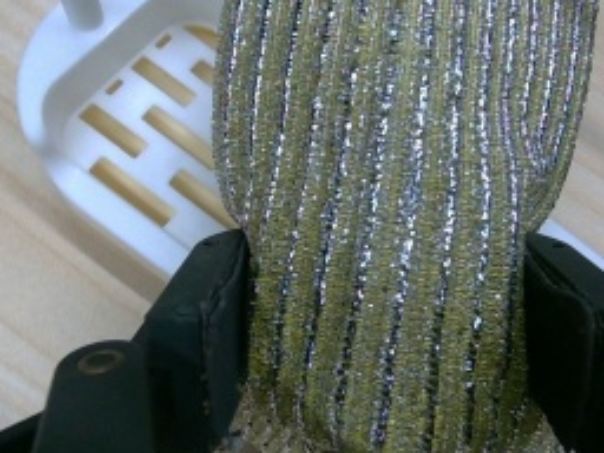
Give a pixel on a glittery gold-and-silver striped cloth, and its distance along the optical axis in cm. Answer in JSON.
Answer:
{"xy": [399, 166], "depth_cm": 8.0}

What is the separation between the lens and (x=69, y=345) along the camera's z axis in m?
0.123

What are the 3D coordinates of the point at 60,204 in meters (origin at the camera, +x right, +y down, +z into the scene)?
(-0.060, -0.006, 0.132)

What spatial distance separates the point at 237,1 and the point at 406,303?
0.061 m

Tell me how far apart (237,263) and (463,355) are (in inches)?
1.51

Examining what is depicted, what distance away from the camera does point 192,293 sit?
0.242 ft

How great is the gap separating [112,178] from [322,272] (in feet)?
0.211

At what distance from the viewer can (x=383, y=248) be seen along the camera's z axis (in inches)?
3.09

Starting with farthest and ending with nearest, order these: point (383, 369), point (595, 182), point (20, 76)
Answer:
point (595, 182) → point (20, 76) → point (383, 369)

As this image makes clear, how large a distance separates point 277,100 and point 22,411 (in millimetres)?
91

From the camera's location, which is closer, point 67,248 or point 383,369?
point 383,369

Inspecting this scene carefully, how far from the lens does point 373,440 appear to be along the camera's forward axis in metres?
0.076

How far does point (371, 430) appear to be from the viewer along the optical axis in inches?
3.01

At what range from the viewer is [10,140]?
135 mm

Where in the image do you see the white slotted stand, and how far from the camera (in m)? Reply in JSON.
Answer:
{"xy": [126, 140], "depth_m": 0.125}

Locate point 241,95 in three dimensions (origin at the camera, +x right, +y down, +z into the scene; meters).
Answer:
(-0.010, -0.023, 0.091)

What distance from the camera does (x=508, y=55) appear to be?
8.5cm

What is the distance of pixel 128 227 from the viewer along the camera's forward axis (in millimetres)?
117
